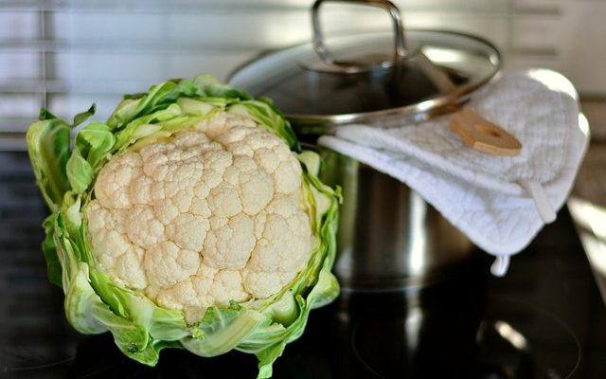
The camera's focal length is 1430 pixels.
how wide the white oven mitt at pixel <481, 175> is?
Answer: Approximately 14.1 centimeters
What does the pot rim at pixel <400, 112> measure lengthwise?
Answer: Approximately 21.2 centimeters
